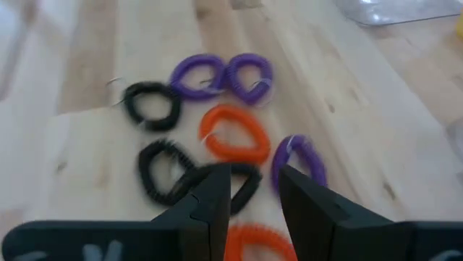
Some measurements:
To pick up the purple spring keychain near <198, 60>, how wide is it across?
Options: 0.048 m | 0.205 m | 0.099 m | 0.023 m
0.048 m
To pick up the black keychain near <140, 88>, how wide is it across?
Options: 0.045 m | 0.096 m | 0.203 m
0.045 m
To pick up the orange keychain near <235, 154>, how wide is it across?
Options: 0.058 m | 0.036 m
0.058 m
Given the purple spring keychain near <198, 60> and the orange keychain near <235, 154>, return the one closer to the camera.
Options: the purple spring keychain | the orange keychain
the orange keychain
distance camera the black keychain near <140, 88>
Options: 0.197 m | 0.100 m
0.197 m
